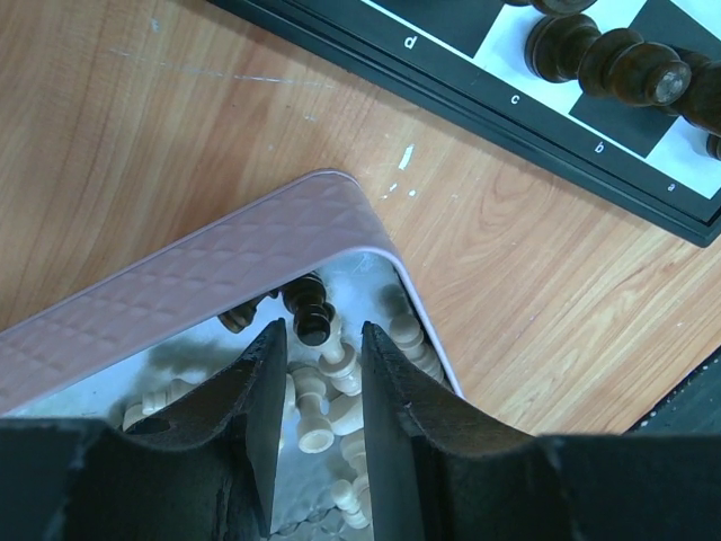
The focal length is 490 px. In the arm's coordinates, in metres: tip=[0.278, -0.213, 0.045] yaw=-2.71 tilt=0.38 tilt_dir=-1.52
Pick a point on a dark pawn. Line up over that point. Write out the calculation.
Dark pawn: pixel (626, 68)
Going straight down, the gripper lands at: (310, 274)
Gap right in the image ≈ 0.059 m
Gap up in the image ≈ 0.078 m
Image right, in the arm's axes = (cos(yaw), sin(yaw)) = (cos(-2.71), sin(-2.71)) = (-0.908, -0.418)
Image up, in the arm's axes = (-sin(yaw), cos(yaw)) = (0.418, -0.908)
Move = gap right × image right + gap up × image up = 0.059 × (-0.908, -0.418) + 0.078 × (0.418, -0.908) = (-0.021, -0.095) m
New position = tip + move = (0.278, -0.213) + (-0.021, -0.095) = (0.257, -0.308) m
Distance to move = √((-0.021)² + (-0.095)²) = 0.097 m
Lined up already (within 0.02 m)? 0.097 ≥ 0.02, so no
